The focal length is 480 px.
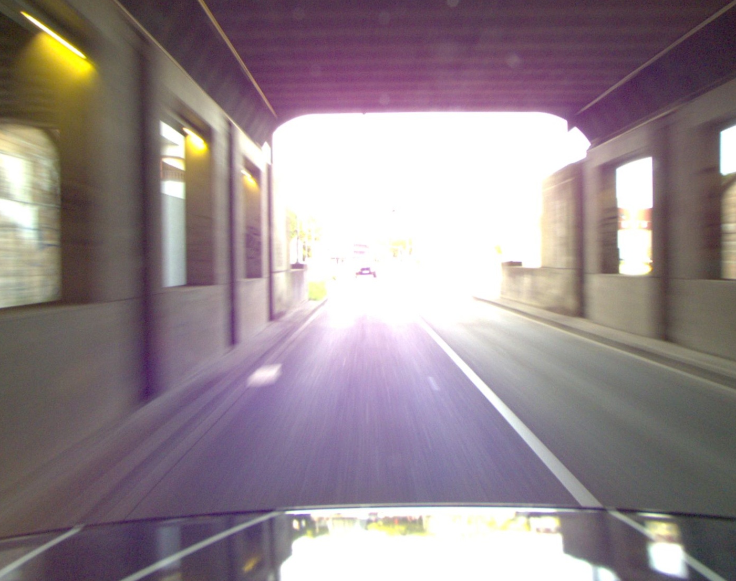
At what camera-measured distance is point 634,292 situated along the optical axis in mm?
8943

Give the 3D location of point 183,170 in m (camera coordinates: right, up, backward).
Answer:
(-2.76, 1.79, -7.00)

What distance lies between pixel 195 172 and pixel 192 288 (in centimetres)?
172

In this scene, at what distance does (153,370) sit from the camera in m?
5.10

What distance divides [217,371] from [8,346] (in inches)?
159

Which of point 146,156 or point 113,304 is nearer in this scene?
point 113,304

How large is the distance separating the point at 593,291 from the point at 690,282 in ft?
10.6

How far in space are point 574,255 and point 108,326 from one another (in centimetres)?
1028

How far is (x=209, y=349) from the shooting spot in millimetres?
6794

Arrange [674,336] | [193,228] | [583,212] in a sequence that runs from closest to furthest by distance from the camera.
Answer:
[193,228], [674,336], [583,212]

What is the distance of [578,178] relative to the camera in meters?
11.1

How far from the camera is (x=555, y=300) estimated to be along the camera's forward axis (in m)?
12.7

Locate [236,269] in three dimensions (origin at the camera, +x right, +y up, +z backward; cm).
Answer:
(-229, 38, -826)

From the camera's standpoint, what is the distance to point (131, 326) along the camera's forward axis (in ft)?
16.0

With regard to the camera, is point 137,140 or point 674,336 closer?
point 137,140

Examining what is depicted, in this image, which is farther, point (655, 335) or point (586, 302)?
point (586, 302)

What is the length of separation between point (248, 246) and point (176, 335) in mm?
4832

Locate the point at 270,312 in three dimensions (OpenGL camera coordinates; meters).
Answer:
(-2.33, -0.51, -11.33)

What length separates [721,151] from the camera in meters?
6.90

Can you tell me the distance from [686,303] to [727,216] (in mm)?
1438

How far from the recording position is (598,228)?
1023 centimetres

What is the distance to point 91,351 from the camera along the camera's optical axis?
3952mm

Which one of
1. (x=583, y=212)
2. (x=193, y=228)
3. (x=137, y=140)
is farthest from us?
(x=583, y=212)
